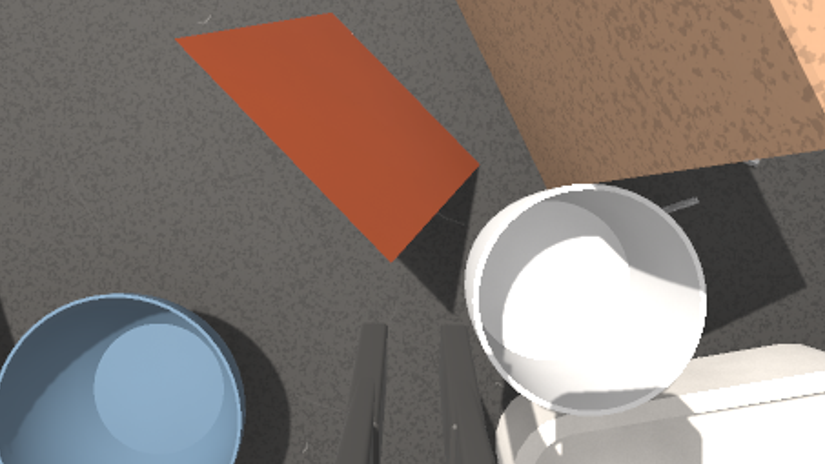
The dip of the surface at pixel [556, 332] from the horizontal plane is 0 deg.
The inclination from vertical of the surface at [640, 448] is 90 deg.
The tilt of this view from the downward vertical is 2 deg.
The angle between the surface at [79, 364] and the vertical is 37 deg.
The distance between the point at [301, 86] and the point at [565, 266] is 13 cm.
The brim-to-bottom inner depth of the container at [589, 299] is 5 cm.
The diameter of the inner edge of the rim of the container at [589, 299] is 7 cm.
